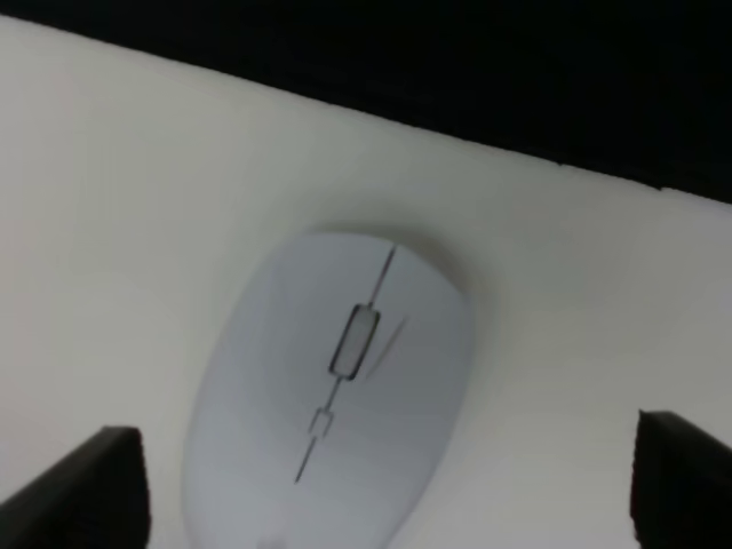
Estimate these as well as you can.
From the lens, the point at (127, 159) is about 180 millimeters away.
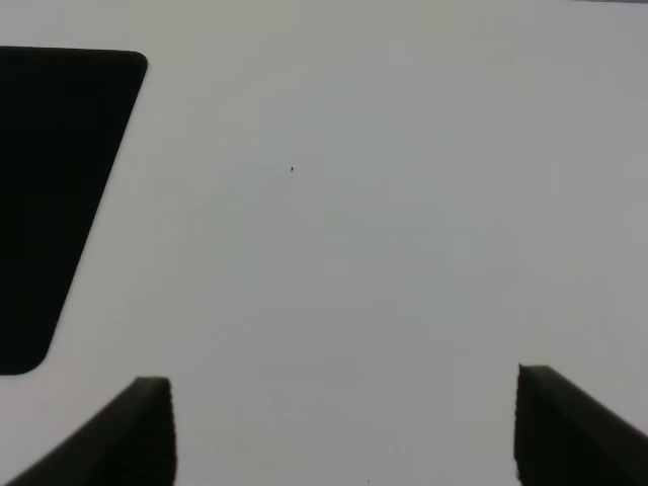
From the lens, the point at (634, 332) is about 415 millimeters away.
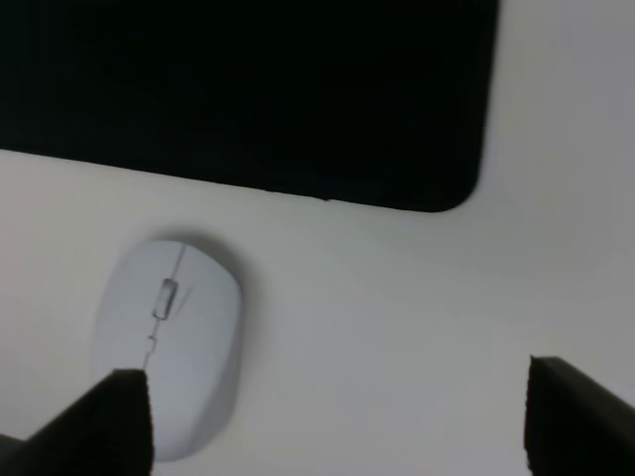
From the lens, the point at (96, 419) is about 96 millimeters away.
